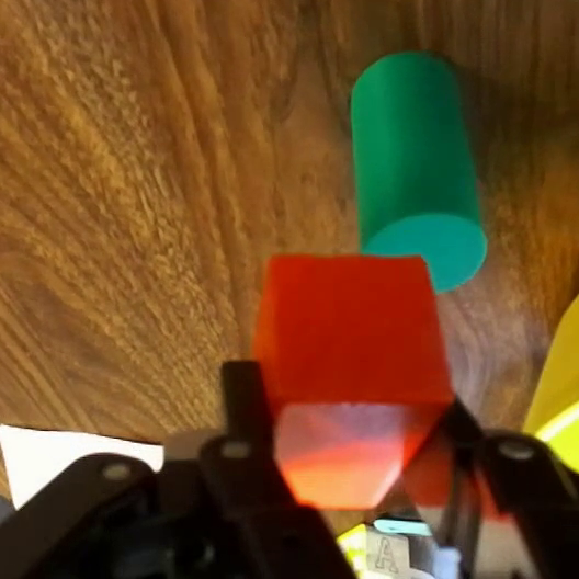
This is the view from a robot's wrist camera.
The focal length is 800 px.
Based on the photo, is the orange block at x=351, y=331 too wide to grip with fingers that open to 2 centimetres? Yes or no?
yes
Camera directions only: what left/right, up/down and forward/back move takes the green block at x=413, y=156 to the orange block at x=351, y=331?
2.5 centimetres left / 4.1 centimetres down / 4.9 centimetres back
